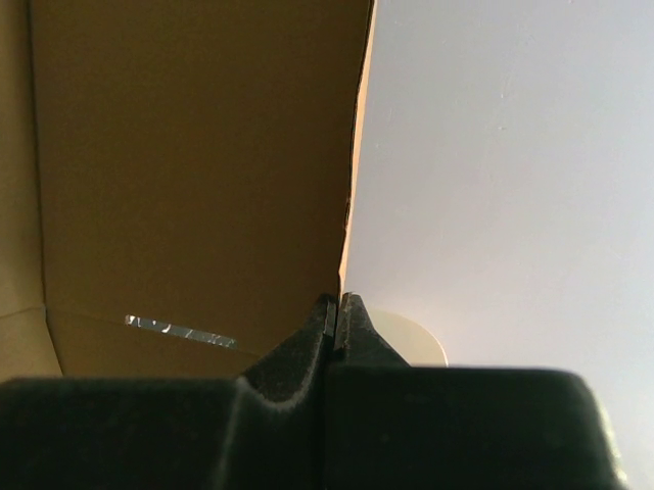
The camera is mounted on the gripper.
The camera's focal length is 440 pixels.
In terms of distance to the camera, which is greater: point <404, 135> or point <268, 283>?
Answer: Point <404, 135>
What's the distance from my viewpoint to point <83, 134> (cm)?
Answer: Approx. 17.7 cm
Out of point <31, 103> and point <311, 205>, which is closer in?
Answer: Point <311, 205>
